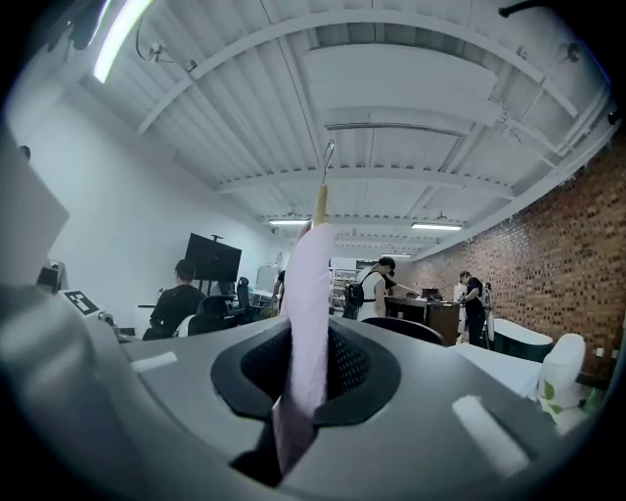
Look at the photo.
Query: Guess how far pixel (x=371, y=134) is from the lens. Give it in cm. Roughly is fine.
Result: 143
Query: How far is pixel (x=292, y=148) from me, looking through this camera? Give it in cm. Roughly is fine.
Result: 181
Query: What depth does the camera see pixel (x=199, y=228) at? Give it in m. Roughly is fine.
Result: 2.47
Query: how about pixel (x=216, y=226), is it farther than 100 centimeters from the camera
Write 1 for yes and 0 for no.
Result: 1
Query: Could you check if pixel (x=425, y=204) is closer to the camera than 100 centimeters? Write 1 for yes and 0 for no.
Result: 0
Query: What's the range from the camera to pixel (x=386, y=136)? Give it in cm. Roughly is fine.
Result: 140
